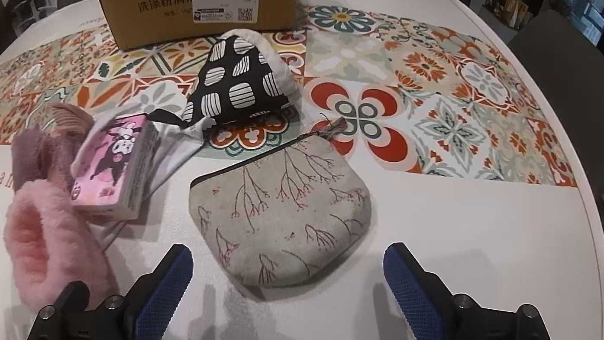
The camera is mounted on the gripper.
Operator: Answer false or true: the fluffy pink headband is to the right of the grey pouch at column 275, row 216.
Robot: false
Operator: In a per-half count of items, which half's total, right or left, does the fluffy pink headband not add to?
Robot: right
